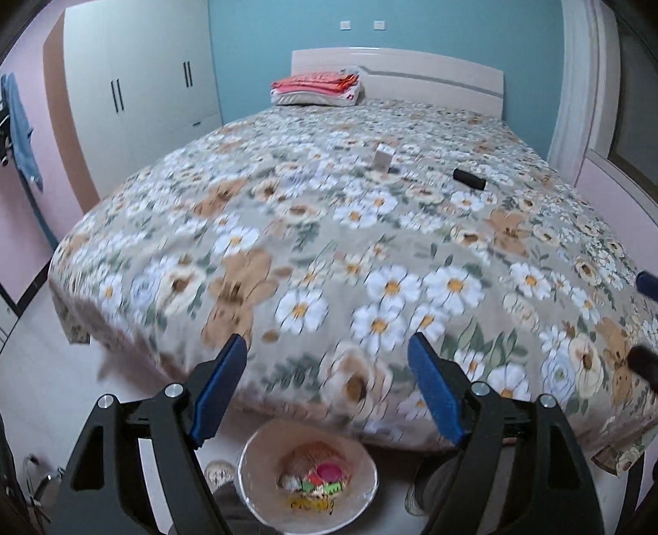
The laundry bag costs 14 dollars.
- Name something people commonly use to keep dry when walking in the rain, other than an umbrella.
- People commonly wear a raincoat.
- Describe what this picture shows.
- A bedroom with a large bed under a flowery cover, a white wardrobe, a blue wall, and black gripper jaws with blue pads in front, near a bin holding colourful items.
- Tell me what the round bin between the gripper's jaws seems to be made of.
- It seems to be made of white plastic.
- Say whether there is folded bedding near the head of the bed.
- Yes, a small folded stack lies near the headboard.
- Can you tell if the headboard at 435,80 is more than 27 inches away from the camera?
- Yep.
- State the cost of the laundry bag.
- 14 dollars
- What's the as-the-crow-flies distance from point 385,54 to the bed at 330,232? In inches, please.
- About 77.8 inches.
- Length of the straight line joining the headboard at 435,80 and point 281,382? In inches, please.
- About 85.1 inches.
